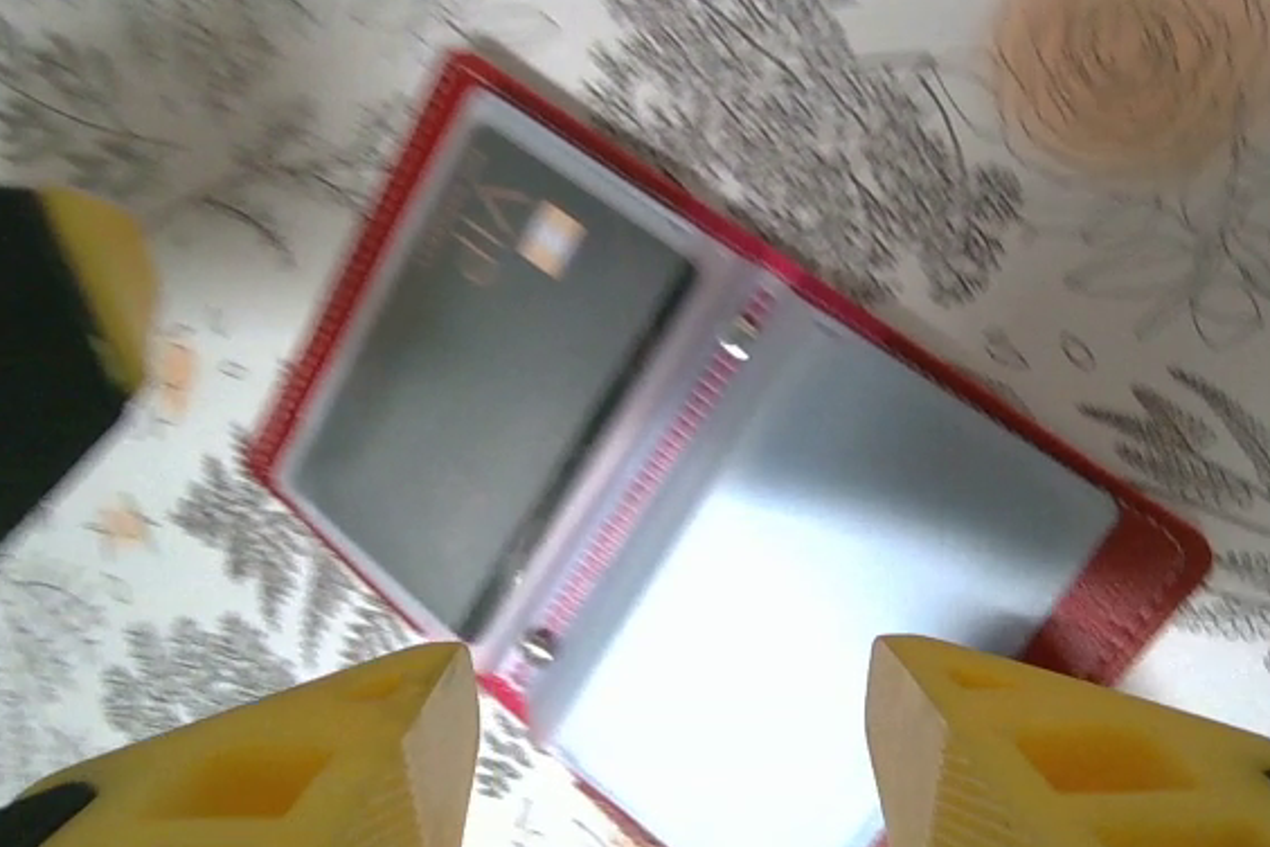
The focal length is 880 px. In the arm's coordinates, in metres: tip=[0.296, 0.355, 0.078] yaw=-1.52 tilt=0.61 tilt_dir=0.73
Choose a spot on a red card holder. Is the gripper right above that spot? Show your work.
Red card holder: at (1147, 557)
Going straight down, the gripper lands at: (816, 556)
Error right in the image ≈ 0.051 m
Error up in the image ≈ 0.003 m
Image right, in the arm's axes = (cos(yaw), sin(yaw)) = (cos(-1.52), sin(-1.52)) = (0.051, -0.999)
Image up, in the arm's axes = (-sin(yaw), cos(yaw)) = (0.999, 0.051)
Move = error right × image right + error up × image up = 0.051 × (0.051, -0.999) + 0.003 × (0.999, 0.051) = (0.006, -0.051) m
Target = tip + move = (0.296, 0.355) + (0.006, -0.051) = (0.302, 0.304) m
Length of the move = √(0.006² + (-0.051)²) = 0.051 m
Lined up (within 0.02 m)? 0.051 ≥ 0.02, so no
